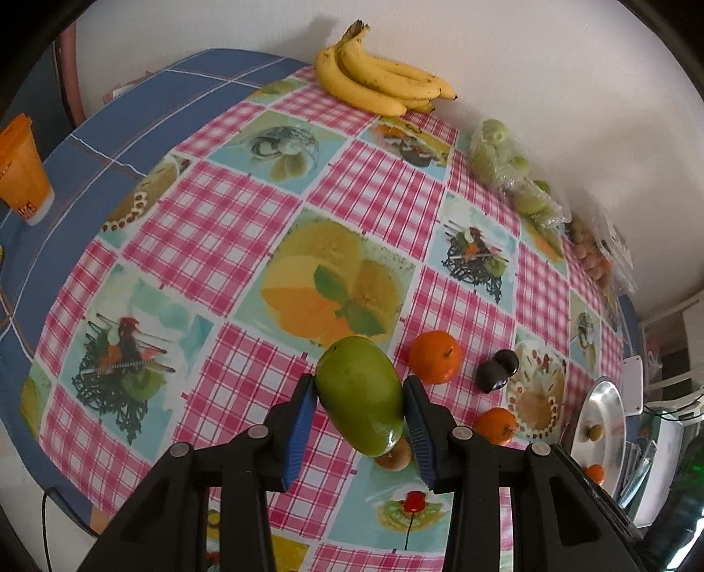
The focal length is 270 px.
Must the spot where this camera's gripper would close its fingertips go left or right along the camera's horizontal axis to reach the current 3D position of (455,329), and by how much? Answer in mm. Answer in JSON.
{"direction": "right", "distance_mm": 87}

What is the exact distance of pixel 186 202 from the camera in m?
0.19

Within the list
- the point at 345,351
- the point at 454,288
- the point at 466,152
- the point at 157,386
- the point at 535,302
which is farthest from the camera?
the point at 466,152

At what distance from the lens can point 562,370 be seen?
10.22 inches

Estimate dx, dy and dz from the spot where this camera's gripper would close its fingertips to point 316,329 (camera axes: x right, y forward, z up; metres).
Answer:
(-0.029, 0.061, 0.021)

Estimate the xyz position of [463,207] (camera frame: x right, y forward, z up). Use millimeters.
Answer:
(125, 284, 120)

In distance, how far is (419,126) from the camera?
33.3cm

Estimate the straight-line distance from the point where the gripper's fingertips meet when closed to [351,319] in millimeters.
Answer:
77

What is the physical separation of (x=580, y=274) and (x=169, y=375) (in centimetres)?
55.5

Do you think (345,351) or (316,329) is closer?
(345,351)

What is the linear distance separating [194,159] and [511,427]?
1.242ft

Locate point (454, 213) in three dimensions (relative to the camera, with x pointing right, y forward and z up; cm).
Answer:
(11.0, 27.7, 10.8)

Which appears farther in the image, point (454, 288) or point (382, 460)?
point (454, 288)

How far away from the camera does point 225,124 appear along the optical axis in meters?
0.23

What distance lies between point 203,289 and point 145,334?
5.7cm

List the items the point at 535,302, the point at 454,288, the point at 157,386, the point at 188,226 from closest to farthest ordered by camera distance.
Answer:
the point at 157,386 → the point at 188,226 → the point at 454,288 → the point at 535,302

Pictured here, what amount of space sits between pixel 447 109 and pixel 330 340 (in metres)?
0.43

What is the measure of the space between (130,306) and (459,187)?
1.193 ft

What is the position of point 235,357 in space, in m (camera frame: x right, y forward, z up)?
(-0.081, 0.167, -0.032)

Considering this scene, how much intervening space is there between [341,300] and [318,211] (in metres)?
0.08

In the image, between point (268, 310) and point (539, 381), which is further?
point (539, 381)

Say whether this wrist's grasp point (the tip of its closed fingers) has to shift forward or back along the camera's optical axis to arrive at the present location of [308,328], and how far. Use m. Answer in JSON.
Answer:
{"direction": "forward", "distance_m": 0.059}

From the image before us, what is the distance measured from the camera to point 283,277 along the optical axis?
0.645 feet

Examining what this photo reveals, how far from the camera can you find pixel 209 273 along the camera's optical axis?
7.06 inches

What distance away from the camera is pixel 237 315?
177mm

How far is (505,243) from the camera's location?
0.29 metres

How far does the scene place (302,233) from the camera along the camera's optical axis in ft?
0.70
